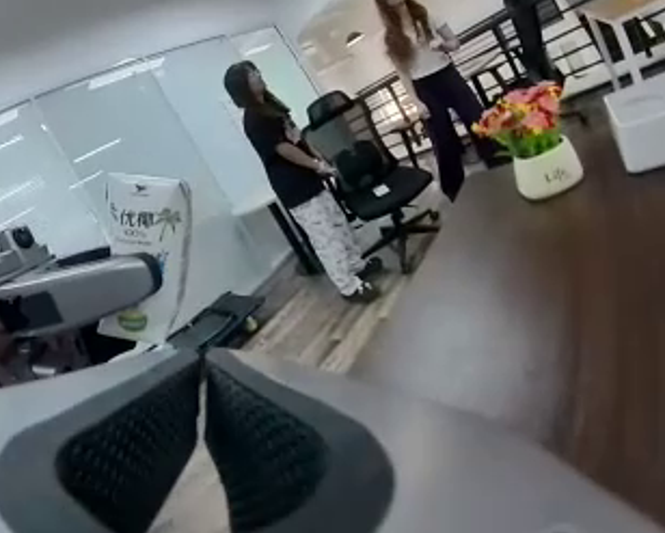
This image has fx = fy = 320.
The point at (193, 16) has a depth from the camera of 253.6 cm.
